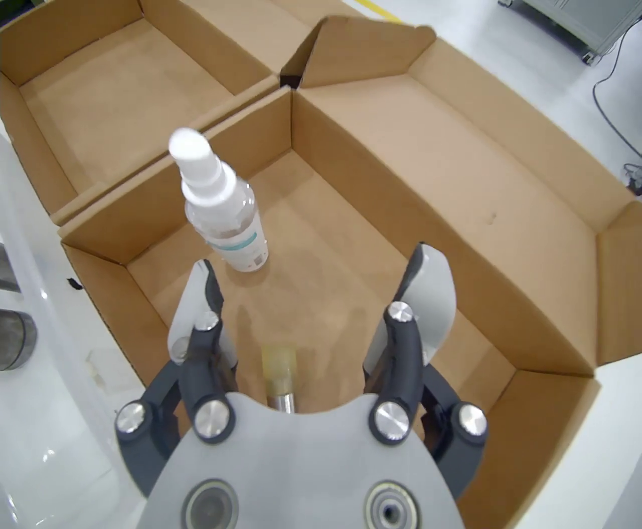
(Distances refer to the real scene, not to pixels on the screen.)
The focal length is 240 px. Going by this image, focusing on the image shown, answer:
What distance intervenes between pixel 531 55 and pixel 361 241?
85.80 inches

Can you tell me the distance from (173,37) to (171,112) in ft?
0.426

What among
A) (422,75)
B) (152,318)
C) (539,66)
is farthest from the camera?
(539,66)

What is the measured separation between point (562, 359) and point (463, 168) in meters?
0.170

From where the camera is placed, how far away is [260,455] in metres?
0.051

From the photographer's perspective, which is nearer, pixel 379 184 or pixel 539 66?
pixel 379 184

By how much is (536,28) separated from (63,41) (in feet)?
8.845

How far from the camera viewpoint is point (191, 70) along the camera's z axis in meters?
0.289

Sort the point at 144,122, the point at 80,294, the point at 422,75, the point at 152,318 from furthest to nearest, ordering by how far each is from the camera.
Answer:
the point at 422,75 > the point at 144,122 > the point at 152,318 > the point at 80,294

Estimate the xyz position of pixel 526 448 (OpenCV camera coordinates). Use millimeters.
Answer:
(143, 131, 139)

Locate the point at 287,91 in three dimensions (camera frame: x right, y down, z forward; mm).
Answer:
(-20, -134, 197)

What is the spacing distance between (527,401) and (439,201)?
0.552 feet

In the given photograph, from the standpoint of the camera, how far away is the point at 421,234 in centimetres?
19.4

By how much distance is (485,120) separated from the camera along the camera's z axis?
278 mm

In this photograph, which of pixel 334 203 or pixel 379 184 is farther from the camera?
pixel 334 203

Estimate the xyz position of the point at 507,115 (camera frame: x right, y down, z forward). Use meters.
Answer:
(0.237, -0.164, 0.269)

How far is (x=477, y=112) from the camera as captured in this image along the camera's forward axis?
0.280 m

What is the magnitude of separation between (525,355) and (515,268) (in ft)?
0.263

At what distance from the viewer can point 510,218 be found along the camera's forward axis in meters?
0.193

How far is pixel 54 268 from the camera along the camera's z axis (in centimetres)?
14.9

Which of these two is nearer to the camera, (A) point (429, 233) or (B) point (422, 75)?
(A) point (429, 233)

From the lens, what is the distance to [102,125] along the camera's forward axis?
10.16 inches

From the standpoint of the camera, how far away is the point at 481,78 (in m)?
0.275
